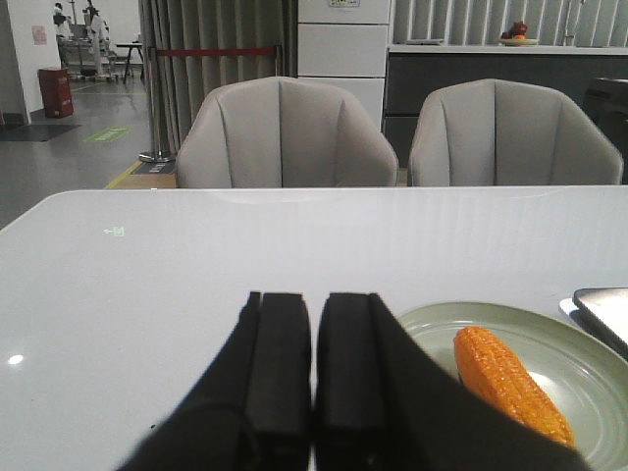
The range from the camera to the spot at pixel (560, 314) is 462 mm.
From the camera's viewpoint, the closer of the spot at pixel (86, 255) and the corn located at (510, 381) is the corn located at (510, 381).
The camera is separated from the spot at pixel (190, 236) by 664 mm.
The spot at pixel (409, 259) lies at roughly 604 mm from the camera.
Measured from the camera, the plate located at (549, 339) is 424 mm away.
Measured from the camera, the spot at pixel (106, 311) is 485 mm away.
